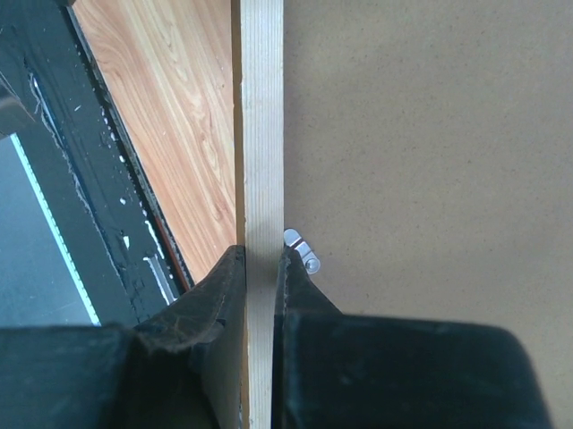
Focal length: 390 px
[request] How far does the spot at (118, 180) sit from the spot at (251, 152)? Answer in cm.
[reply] 30.4 cm
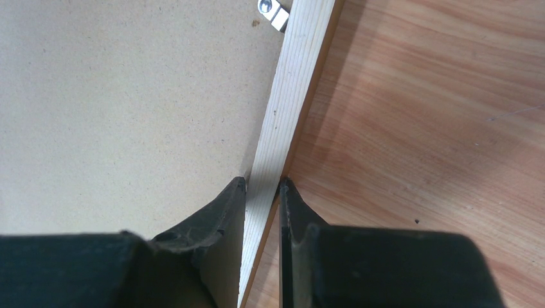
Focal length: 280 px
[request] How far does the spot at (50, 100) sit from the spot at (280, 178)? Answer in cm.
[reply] 18.8 cm
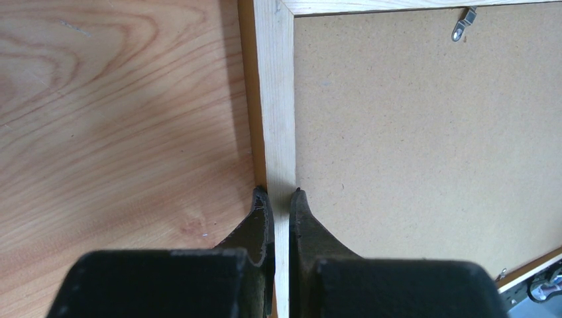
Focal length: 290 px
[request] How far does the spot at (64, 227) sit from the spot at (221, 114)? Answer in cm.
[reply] 8.4 cm
